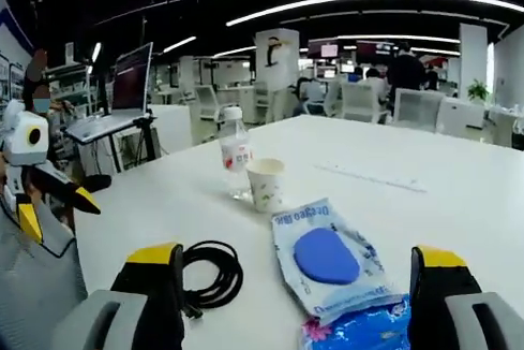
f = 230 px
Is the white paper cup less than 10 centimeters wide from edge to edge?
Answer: yes
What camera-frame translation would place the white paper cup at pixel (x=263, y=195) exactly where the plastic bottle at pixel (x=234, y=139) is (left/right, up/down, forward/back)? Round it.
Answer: 6 centimeters to the left, 10 centimeters up and 3 centimeters forward
